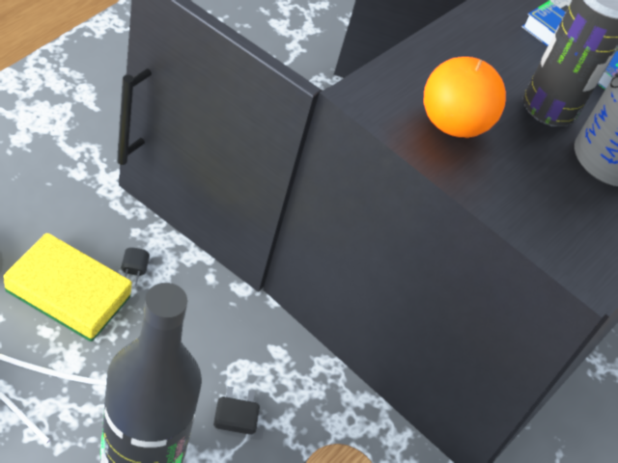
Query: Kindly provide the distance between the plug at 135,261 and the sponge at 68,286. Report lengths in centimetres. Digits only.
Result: 8.1
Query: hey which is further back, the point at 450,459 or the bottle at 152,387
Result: point at 450,459
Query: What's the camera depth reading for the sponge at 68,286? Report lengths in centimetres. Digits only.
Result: 100.5
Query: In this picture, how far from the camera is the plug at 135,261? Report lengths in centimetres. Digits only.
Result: 105.2
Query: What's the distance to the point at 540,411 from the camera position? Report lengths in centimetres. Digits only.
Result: 106.0
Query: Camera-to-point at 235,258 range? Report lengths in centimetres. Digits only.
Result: 106.7
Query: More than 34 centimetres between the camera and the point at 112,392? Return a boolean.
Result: True
